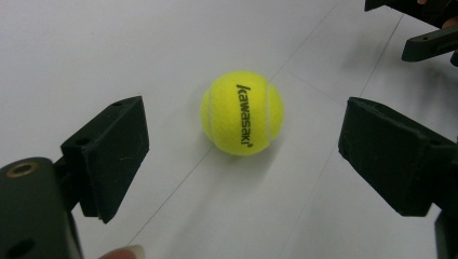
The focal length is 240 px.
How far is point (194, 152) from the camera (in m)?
0.203
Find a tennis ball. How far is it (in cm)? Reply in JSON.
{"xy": [241, 105], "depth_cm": 16.0}
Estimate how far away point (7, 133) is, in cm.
18.6
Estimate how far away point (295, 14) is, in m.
0.340
